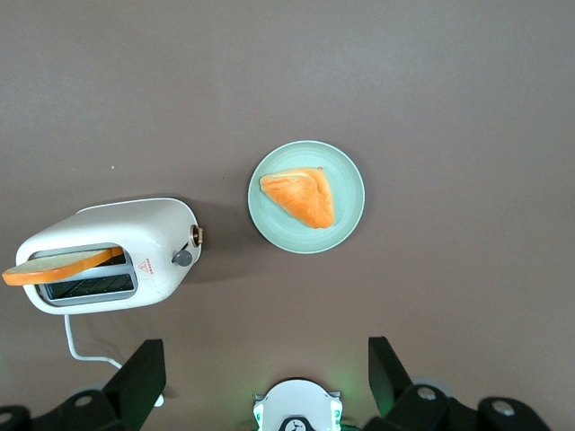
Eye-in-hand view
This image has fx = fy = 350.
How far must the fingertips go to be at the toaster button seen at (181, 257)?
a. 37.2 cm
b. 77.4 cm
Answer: a.
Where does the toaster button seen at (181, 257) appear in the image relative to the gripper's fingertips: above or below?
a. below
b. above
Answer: b.
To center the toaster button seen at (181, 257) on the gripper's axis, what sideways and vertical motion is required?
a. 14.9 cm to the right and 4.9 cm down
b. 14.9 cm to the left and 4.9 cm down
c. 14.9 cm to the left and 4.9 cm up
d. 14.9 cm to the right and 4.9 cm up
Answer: b.
